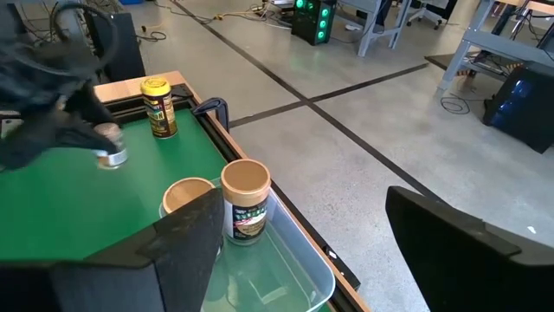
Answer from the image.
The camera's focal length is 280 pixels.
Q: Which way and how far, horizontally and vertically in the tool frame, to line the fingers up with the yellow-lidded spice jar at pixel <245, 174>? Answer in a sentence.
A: The sideways and vertical offset from the gripper's axis to the yellow-lidded spice jar at pixel <245, 174> is 4.7 cm to the left and 8.6 cm down.
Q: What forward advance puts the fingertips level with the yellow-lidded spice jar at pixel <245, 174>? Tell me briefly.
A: 21.2 cm along the approach axis.
